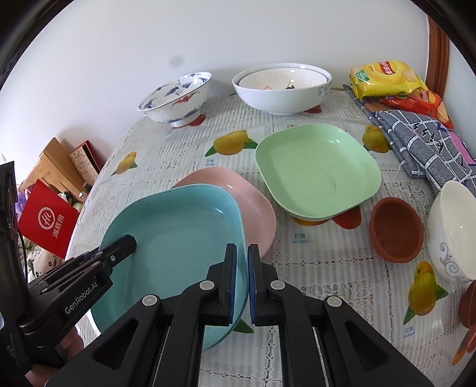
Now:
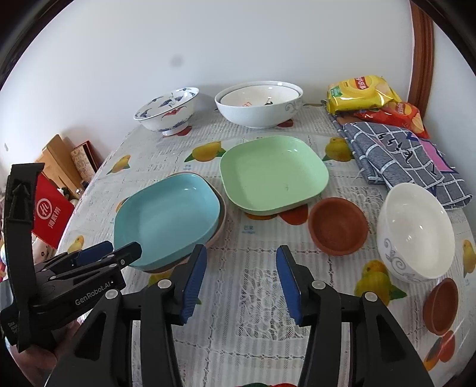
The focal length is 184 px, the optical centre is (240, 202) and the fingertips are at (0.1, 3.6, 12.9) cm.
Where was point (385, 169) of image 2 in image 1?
[430, 164]
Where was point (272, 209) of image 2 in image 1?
[324, 212]
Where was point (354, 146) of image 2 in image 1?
[392, 136]
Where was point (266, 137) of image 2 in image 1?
[301, 126]
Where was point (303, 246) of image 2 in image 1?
[361, 253]
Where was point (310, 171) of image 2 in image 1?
[359, 166]
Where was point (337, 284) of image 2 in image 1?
[394, 290]
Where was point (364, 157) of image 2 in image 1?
[405, 149]
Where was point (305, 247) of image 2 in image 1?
[362, 253]
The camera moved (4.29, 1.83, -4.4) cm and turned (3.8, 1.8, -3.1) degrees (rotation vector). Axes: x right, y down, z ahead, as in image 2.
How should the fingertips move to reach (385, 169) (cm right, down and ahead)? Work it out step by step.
Same point in image 1: (430, 164)
Lens distortion: too large to triangulate
Estimated depth ≈ 18.5 cm
Right of the camera ≈ 19.2 cm
Down from the camera ≈ -4.4 cm
Offset = (right, down, depth) - fingertips = (19.2, -4.4, 18.5) - (0.1, 3.6, 12.9) = (19.1, -8.0, 5.6) cm
Would the fingertips close on that exact spot? no
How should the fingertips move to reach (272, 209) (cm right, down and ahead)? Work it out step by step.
Same point in image 1: (324, 212)
Lens distortion: too large to triangulate
Estimated depth ≈ 20.4 cm
Right of the camera = (x - centre x) · depth / focal length = (272 - 240) · 20.4 / 184 = 3.5 cm
Down from the camera = (y - centre y) · depth / focal length = (209 - 202) · 20.4 / 184 = 0.8 cm
Offset = (right, down, depth) - fingertips = (3.5, 0.8, 20.4) - (0.1, 3.6, 12.9) = (3.4, -2.8, 7.5) cm
Would the fingertips close on that exact spot? no
